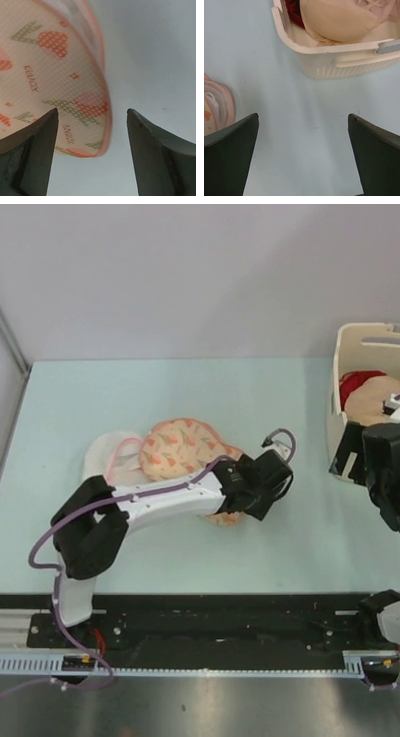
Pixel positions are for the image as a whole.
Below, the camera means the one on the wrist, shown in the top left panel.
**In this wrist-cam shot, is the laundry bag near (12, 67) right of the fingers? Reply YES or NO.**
NO

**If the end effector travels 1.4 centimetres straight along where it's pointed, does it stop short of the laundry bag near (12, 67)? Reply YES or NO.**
YES

